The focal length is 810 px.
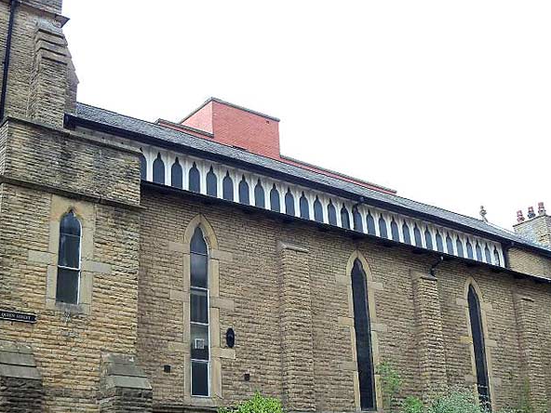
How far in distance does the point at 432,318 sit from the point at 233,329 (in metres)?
7.36

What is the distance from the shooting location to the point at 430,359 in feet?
78.8

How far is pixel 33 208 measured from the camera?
1654 centimetres

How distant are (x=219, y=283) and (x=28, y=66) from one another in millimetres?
7924

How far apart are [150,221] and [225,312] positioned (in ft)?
9.83

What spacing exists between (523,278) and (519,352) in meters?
2.73

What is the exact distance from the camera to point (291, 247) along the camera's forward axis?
22.0 metres

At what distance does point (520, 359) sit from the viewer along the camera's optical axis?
1095 inches

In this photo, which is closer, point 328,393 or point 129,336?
point 129,336

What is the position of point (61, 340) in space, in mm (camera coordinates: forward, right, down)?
(15926, -4256, 2679)

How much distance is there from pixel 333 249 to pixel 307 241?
3.43ft

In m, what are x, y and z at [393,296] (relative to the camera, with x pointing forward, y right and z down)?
(24.48, 3.57, 2.72)

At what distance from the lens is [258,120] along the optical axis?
37.7m

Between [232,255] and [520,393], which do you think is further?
[520,393]

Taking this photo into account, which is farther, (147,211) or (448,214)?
(448,214)

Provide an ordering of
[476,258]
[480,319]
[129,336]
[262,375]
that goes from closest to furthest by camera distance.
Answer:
[129,336] < [262,375] < [480,319] < [476,258]

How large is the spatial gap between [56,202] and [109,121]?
757cm

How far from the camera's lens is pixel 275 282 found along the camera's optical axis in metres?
21.6

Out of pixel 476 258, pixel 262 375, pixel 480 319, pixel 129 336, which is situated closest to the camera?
pixel 129 336

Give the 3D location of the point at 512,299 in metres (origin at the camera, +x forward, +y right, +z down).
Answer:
(28.62, 8.37, 3.31)

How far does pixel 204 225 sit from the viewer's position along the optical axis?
2068 cm

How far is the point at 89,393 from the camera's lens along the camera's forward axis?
1591cm

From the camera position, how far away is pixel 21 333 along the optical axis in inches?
609
